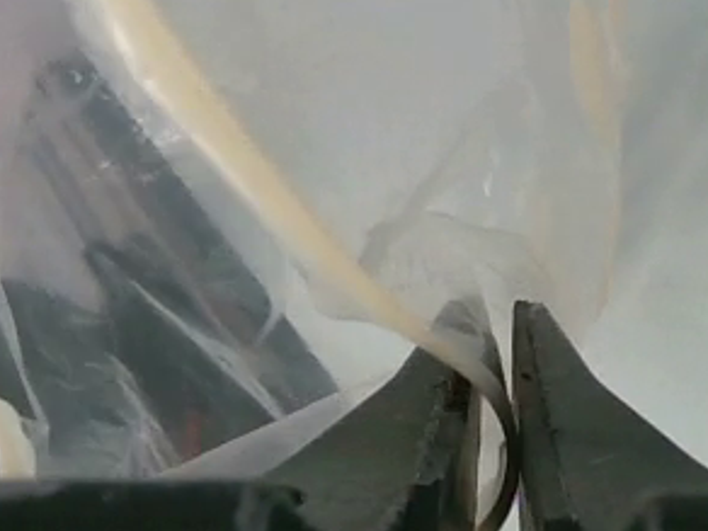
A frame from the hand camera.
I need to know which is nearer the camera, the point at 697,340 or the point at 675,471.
The point at 675,471.

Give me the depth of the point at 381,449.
9.0 cm.

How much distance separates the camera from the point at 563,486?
8.0 cm.

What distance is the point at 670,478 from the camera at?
7.9 cm.

